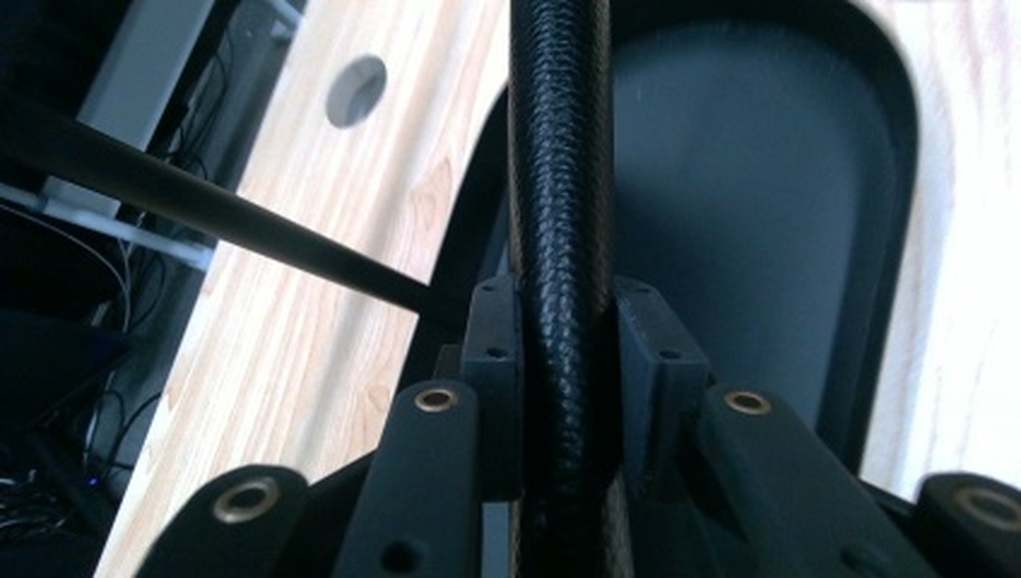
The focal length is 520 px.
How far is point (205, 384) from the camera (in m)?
0.318
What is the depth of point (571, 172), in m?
0.100
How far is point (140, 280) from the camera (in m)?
1.578
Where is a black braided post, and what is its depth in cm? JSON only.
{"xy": [562, 126], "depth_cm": 10.2}
